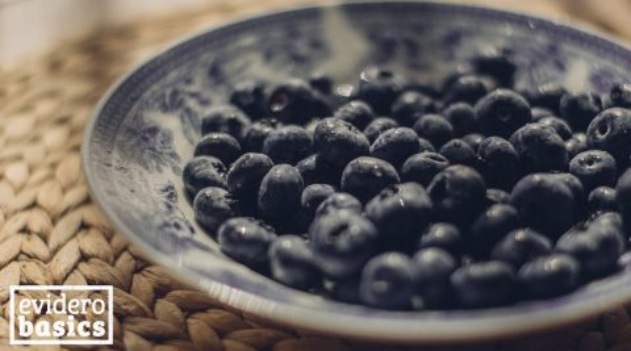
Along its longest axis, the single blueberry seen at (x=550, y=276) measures 1.4 cm.
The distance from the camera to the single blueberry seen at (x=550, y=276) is 22.2 cm.
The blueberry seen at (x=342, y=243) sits 23.1 cm from the camera.
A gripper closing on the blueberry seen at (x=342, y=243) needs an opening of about 1.5 cm.
